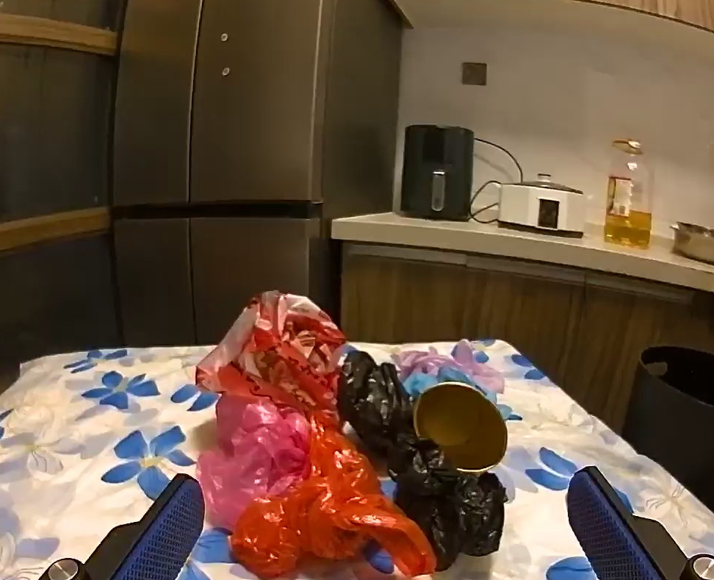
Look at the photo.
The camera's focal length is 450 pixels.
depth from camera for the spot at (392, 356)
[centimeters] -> About 61.2 cm from the camera.
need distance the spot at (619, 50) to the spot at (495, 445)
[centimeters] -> ~159.9 cm
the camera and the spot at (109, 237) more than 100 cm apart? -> yes
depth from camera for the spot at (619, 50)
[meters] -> Somewhere near 1.246 m.
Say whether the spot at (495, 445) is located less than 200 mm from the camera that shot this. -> no
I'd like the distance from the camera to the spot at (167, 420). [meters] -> About 0.422 m from the camera.
